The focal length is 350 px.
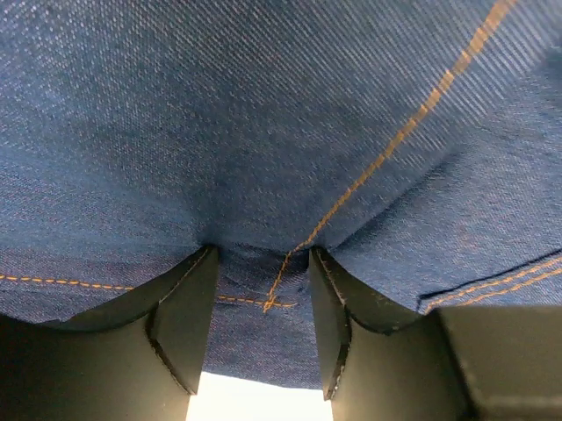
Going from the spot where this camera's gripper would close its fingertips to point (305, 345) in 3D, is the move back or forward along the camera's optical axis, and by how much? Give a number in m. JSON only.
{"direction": "forward", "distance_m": 0.042}

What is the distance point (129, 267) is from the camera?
151 millimetres

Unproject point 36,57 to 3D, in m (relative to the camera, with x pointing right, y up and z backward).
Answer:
(-0.060, 0.040, -0.086)

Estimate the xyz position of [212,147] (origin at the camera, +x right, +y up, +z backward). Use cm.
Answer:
(-1.9, 2.0, -10.5)

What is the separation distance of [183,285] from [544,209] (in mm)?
121

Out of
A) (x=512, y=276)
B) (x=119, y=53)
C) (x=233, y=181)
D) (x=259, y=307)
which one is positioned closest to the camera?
(x=119, y=53)

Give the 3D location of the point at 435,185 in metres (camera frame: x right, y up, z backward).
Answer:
(0.054, 0.009, -0.114)

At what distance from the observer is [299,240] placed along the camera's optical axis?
0.133m

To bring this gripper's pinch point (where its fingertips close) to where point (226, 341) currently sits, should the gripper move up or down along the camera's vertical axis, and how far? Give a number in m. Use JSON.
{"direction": "down", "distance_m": 0.053}

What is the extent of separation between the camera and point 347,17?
0.078 m

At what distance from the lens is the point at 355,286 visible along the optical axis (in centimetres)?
9.5

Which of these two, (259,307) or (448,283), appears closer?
(448,283)

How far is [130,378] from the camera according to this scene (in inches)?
2.58

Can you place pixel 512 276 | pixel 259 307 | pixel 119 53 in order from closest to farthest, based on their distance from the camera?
pixel 119 53 → pixel 512 276 → pixel 259 307

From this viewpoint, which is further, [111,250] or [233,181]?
[111,250]

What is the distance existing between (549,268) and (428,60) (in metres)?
0.101

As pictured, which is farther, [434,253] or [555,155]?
[434,253]

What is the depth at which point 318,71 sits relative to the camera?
87 millimetres

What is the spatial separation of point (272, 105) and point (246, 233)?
5.4 cm

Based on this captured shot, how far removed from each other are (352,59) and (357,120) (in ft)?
0.057

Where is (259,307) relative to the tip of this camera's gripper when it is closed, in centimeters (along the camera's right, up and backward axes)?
(-0.2, -2.9, -1.9)

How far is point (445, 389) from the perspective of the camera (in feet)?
0.121

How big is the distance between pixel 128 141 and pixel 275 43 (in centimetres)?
5.3

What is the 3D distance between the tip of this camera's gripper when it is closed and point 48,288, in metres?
0.101

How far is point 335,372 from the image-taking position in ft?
0.292

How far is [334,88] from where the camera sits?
0.090 m

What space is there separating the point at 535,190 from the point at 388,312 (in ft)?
0.249
